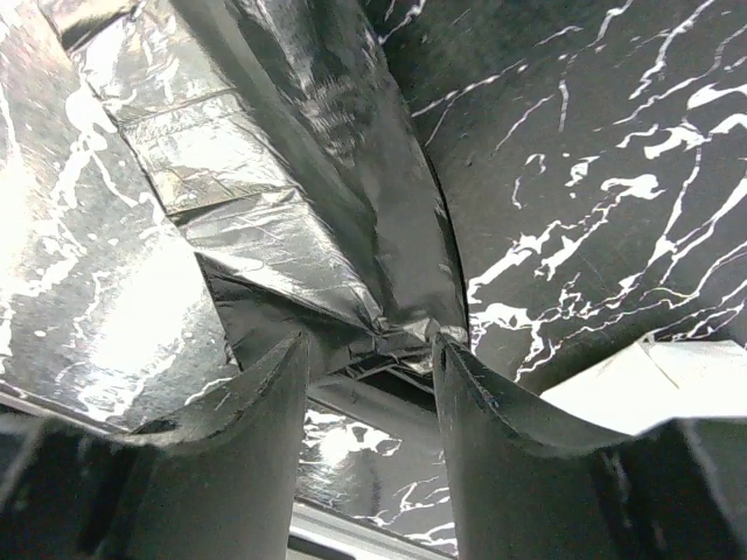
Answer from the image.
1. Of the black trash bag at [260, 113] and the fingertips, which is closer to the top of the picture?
the black trash bag at [260, 113]
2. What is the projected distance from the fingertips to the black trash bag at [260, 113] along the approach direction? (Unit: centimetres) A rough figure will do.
about 4 cm
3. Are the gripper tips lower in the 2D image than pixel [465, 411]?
no
